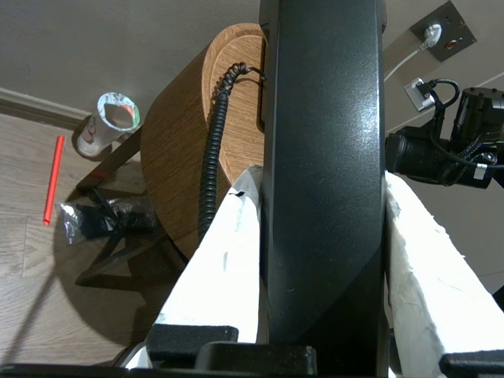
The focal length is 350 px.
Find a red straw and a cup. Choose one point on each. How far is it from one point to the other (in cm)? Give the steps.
Red straw: at (52, 178), depth ≈ 82.4 cm
Cup: at (103, 121), depth ≈ 79.6 cm
Gap across the image ≈ 19.0 cm
Depth gap = 82.4 − 79.6 = 2.8 cm
Total distance = √(gap across the image² + depth gap²) = √(19.0² + 2.8²) = 19.2 cm
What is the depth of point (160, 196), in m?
0.472
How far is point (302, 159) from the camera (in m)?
0.098
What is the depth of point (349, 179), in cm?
9.8
